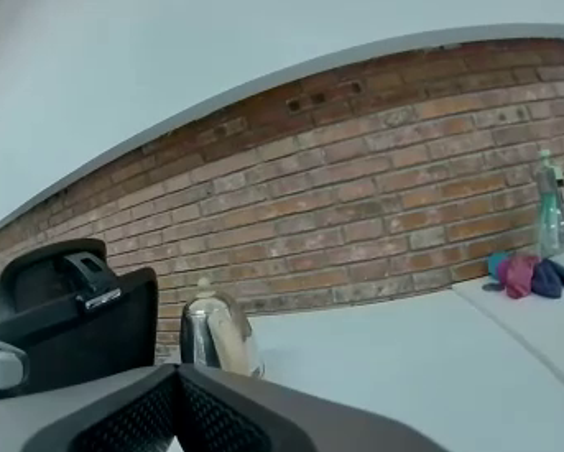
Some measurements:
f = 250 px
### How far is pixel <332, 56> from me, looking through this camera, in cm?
64.2 centimeters

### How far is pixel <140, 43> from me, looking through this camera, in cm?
66.7 centimeters

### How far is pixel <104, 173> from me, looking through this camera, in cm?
86.7 centimeters

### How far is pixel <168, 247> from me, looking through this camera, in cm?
85.8 centimeters

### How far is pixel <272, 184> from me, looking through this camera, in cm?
80.3 centimeters

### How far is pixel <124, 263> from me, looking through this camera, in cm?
89.0 centimeters

